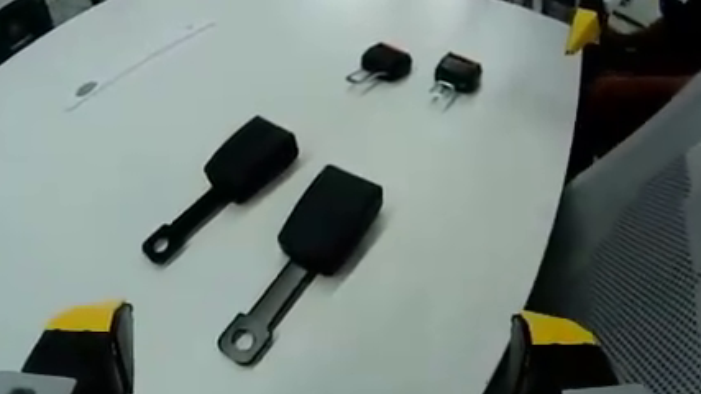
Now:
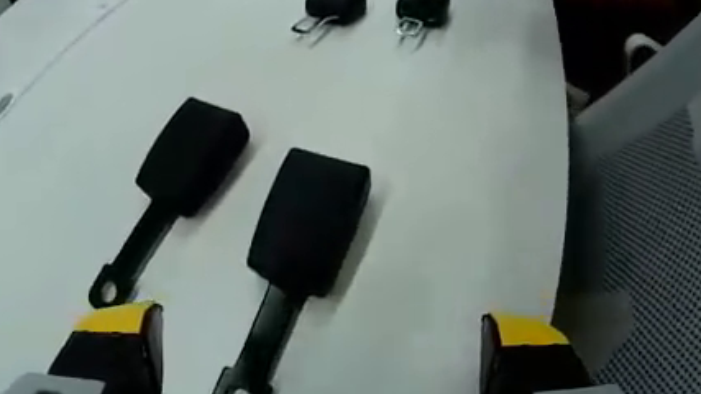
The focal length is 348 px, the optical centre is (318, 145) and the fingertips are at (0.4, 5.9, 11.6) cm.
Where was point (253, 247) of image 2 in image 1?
[284, 229]
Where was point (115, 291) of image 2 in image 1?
[167, 245]
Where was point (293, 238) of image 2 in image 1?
[314, 229]
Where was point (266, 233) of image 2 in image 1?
[295, 222]
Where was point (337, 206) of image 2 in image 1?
[353, 212]
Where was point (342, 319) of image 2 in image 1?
[344, 293]
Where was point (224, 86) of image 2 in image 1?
[285, 109]
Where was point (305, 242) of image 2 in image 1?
[325, 228]
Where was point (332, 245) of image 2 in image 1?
[344, 240]
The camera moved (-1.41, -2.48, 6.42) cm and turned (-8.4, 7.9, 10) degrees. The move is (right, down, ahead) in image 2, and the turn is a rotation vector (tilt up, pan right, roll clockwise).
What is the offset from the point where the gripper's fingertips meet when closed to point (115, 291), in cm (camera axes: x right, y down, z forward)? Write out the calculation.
Same point in image 1: (167, 245)
Lens distortion: too large to triangulate
Depth by eye: about 17.1 cm
Right of the camera: about -12.2 cm
Down from the camera: about 8.8 cm
From the fingertips = (right, down, depth) - fingertips = (-12.2, 8.8, 17.1) - (0.4, 5.9, 11.6) = (-12.6, 2.9, 5.5) cm
Is that point where the fingertips would close? no
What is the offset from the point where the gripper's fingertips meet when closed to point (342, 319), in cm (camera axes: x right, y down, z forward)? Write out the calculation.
Same point in image 1: (344, 293)
Lens distortion: large, but it has little effect on this depth
Without the rotation = (344, 293) rotated by (8.4, -7.9, -10) degrees = (316, 233)
Parallax in y = 233 - 319 = -86 px
Pixels from centre = 233 - 145 = 88 px
Depth = (focal length * move down - pixels from centre * move ahead) / parallax = (348 * (-2.48) - 88 * 6.42) / (-86) = (-863.04 - 564.96) / (-86) = -1428 / (-86) = 16.6 cm
Right of the camera: about 1.3 cm
Down from the camera: about 9.1 cm
From the fingertips = (right, down, depth) - fingertips = (1.3, 9.1, 16.6) - (0.4, 5.9, 11.6) = (0.9, 3.2, 5.0) cm
Is that point where the fingertips would close? no
